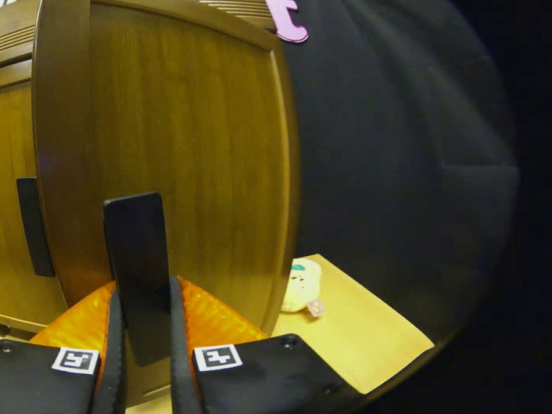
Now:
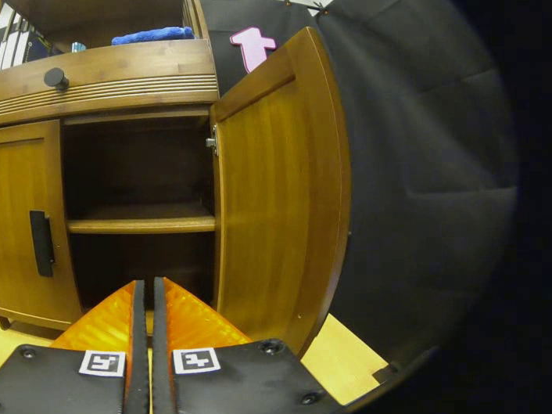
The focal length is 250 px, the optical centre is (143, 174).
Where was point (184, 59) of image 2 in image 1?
out of view
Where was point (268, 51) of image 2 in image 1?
[290, 11]
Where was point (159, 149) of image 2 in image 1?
hidden
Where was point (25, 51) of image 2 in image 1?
out of view
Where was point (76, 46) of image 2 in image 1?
out of view
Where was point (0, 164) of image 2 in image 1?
out of view
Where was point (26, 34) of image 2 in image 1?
out of view
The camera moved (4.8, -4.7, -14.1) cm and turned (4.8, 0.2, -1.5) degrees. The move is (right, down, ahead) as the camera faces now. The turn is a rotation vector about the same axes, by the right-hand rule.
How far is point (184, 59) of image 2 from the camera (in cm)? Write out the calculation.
In image 1: out of view, so can't triangulate
Depth ≈ 42.6 cm
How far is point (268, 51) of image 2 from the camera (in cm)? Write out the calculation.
In image 1: (290, 11)
Lens distortion: too large to triangulate
Depth ≈ 82.9 cm
